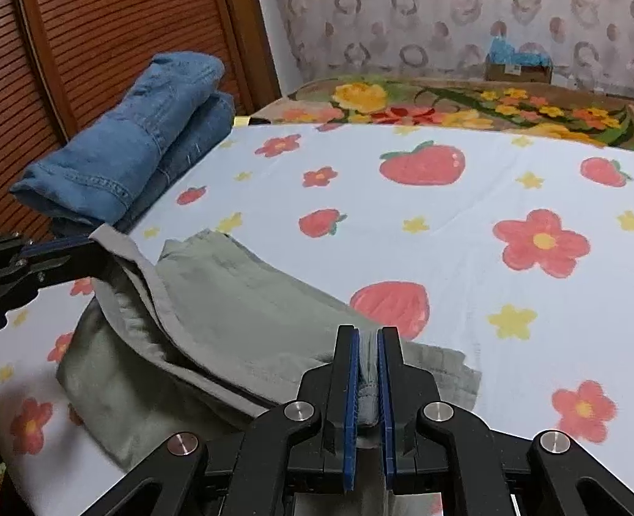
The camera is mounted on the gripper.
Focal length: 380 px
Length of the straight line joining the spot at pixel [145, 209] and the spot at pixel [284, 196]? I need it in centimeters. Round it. 16 cm
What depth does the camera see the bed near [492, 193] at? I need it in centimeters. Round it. 28 cm
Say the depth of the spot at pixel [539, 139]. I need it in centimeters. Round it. 32 cm
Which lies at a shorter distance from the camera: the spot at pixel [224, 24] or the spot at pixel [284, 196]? the spot at pixel [284, 196]
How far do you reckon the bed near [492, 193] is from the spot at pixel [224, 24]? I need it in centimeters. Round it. 122 cm
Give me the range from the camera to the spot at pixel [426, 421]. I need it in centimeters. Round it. 7 cm
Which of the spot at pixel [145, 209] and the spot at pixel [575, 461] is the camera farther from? the spot at pixel [145, 209]
